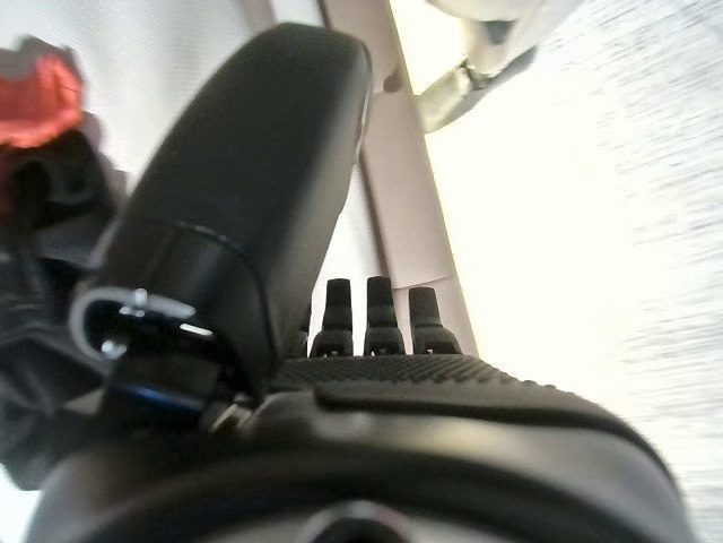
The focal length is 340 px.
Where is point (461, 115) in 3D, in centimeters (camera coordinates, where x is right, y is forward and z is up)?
(20.3, 54.4, 24.5)

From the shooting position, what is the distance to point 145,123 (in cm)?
30.9

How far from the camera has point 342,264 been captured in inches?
15.09

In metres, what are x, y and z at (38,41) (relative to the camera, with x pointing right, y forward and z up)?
(-0.248, 0.281, 0.192)

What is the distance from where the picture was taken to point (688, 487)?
2.049 ft

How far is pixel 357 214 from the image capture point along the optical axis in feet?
1.32

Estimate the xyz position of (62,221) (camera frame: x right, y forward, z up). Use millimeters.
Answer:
(-207, 260, 37)

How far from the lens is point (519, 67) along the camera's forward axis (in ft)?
1.60

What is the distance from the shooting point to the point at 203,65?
310 millimetres

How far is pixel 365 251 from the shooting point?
15.94 inches

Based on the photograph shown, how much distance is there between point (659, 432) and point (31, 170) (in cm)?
98.4

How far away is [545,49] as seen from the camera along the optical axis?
46.8 cm

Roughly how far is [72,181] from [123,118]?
8.0 centimetres

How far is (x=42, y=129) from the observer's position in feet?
0.86
